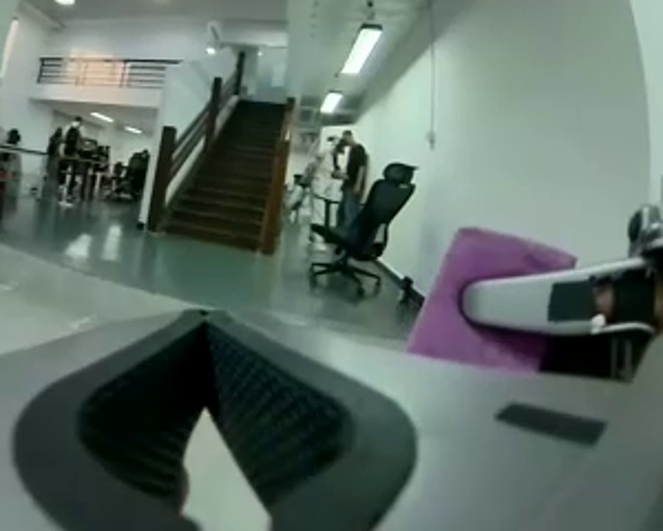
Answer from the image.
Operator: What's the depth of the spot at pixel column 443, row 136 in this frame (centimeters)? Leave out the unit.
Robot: 251.2
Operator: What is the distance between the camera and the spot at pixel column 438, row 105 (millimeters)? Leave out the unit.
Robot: 2549
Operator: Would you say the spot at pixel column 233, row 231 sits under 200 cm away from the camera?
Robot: No
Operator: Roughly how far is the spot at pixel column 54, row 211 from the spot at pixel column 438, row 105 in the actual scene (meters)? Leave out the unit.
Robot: 4.263
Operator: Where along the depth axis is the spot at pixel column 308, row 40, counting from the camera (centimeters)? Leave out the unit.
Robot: 315.6
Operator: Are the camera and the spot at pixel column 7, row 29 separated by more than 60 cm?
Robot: Yes
